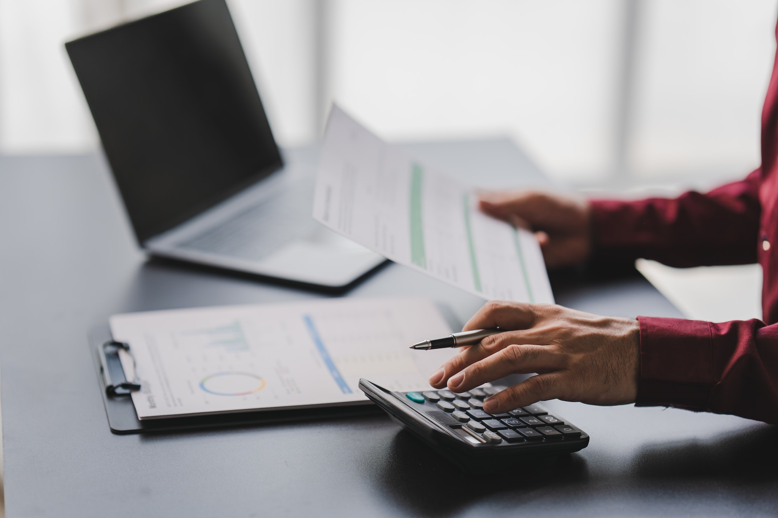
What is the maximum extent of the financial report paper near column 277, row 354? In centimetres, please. 29.8
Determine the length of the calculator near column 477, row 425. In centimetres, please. 18.2
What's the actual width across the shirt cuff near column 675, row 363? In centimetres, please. 7.5
